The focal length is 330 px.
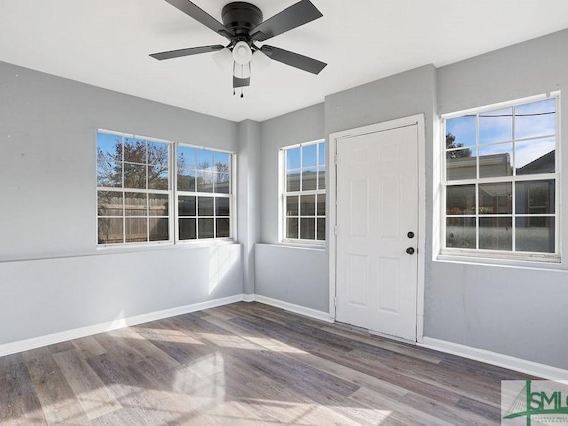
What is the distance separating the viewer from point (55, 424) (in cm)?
214

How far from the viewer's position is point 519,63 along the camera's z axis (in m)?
2.84

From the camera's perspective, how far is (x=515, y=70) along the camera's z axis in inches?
113

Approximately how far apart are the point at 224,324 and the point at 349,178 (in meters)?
2.33

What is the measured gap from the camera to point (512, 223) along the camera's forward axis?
9.65 feet

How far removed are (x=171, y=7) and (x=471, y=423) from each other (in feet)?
11.4

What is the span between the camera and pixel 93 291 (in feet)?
12.1

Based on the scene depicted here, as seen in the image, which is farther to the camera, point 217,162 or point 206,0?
point 217,162

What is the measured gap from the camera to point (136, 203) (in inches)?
166

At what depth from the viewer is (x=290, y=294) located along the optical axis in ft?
15.1

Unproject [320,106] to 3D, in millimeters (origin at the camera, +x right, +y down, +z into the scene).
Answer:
(501, -1444, 4436)

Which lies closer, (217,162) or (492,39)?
(492,39)

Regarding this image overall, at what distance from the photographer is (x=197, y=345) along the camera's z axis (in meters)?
3.38

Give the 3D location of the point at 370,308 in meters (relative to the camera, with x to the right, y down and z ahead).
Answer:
(0.98, 1.08, 3.68)

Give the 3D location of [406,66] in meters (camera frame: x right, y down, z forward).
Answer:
(1.24, -1.48, 3.29)

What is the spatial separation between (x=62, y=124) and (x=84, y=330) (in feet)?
7.36

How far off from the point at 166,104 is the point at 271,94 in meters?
1.45

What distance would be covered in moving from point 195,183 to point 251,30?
2832 mm

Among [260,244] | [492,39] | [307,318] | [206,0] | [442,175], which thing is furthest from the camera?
[260,244]

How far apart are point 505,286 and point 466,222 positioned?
68 cm

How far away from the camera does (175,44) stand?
2926mm

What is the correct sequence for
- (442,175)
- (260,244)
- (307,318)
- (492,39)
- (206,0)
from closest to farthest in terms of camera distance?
(206,0) → (492,39) → (442,175) → (307,318) → (260,244)

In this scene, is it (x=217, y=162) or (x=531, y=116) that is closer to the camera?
(x=531, y=116)
